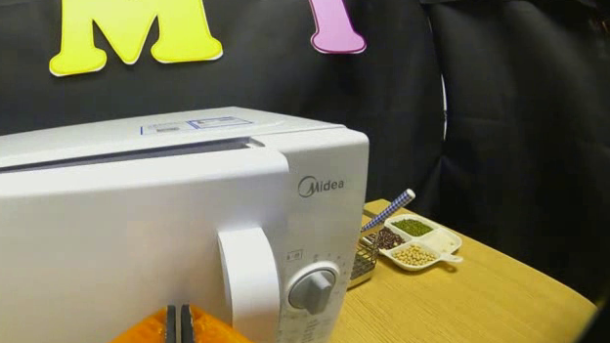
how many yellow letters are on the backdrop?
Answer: there's one yellow letter.
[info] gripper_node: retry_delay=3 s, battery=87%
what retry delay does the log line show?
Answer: 3 seconds
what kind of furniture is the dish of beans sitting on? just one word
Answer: table
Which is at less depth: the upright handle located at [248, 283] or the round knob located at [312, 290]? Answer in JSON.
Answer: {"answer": "upright handle"}
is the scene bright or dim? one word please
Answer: bright
